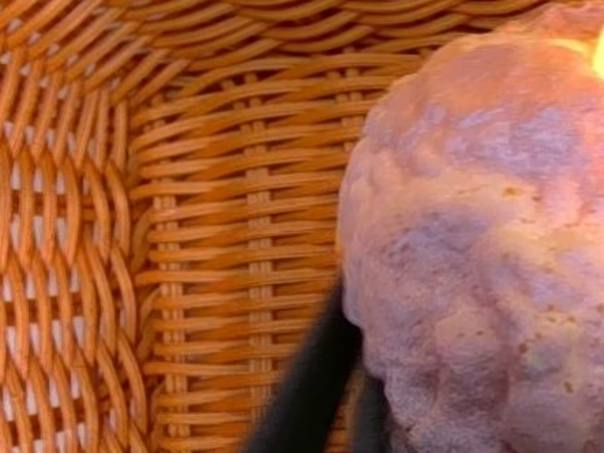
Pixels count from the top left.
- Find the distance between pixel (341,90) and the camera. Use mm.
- 221 millimetres
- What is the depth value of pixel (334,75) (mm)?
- 222 millimetres
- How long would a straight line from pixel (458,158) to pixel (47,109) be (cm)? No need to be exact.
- 14 centimetres
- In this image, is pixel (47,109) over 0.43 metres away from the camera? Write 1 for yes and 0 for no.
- 0
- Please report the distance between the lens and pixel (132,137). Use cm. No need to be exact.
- 24 centimetres
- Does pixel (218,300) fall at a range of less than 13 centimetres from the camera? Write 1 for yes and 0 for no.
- 0
